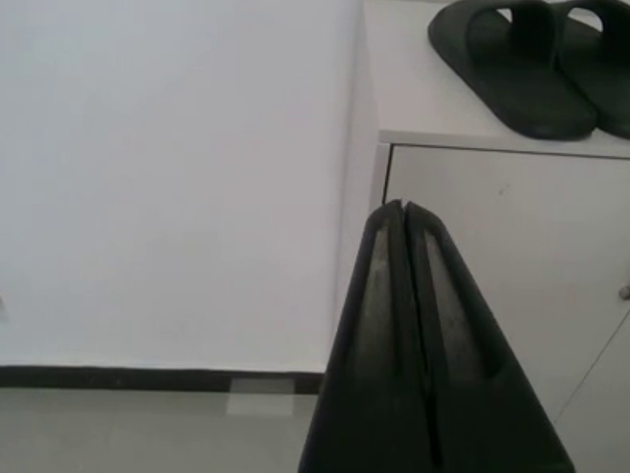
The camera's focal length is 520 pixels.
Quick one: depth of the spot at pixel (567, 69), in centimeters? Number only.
44.1
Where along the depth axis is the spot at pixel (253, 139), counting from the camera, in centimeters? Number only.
73.0
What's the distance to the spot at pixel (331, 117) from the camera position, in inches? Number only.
27.8
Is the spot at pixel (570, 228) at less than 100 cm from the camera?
yes
